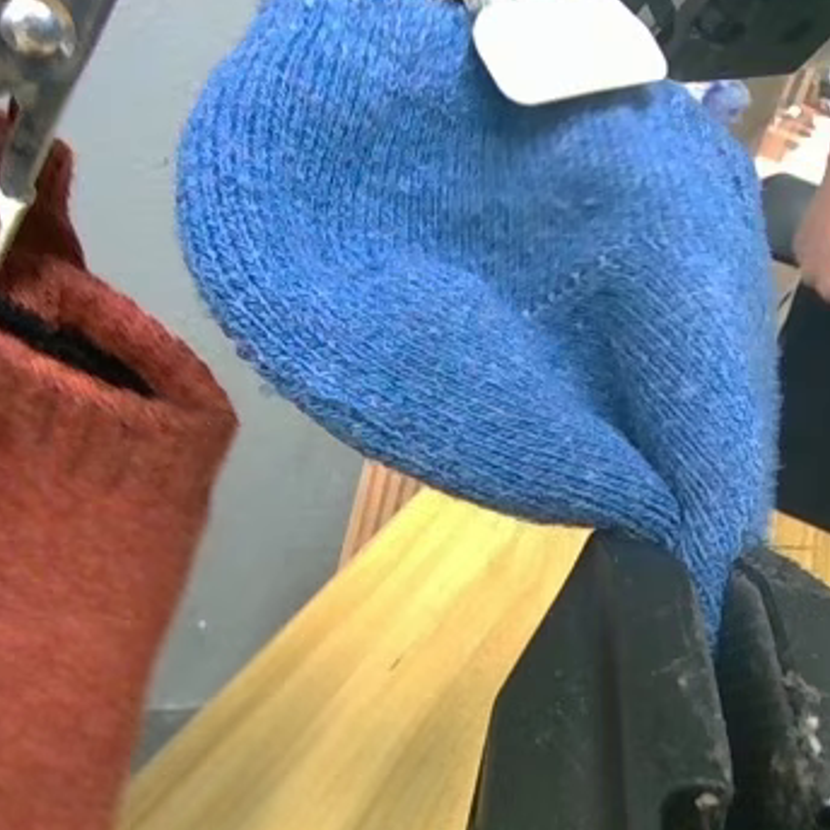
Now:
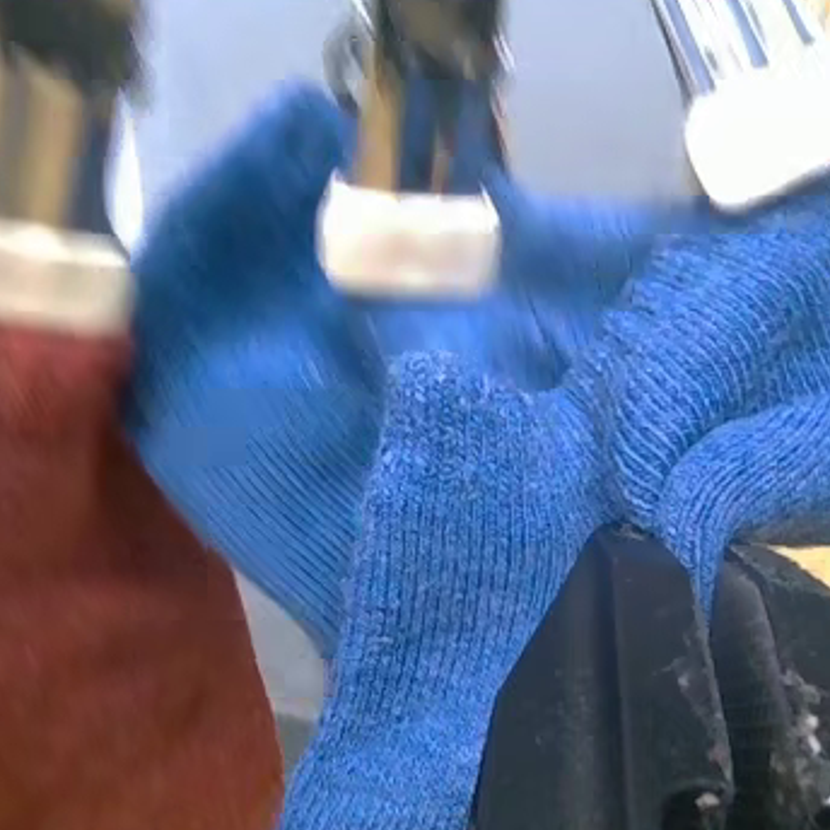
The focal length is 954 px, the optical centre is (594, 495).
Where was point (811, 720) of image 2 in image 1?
on the gripper
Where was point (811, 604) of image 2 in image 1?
on the gripper
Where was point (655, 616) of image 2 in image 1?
on the gripper
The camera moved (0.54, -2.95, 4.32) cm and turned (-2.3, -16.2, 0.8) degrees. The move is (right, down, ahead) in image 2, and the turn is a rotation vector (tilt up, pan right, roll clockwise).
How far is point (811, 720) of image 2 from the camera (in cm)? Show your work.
In image 1: it moves with the camera, so can't triangulate
Depth ≈ 6.8 cm
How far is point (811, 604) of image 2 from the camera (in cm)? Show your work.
In image 1: it moves with the camera, so can't triangulate
Depth ≈ 8.7 cm
